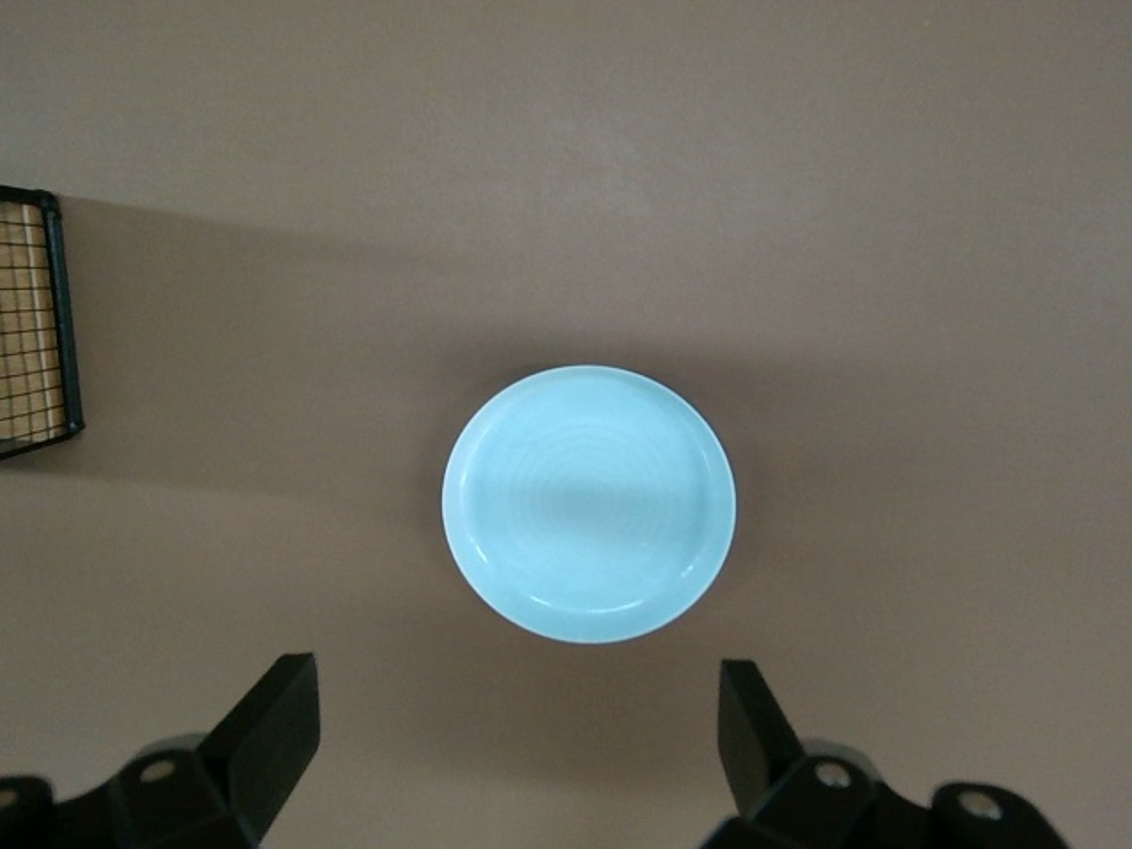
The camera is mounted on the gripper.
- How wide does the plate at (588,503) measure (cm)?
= 18.5
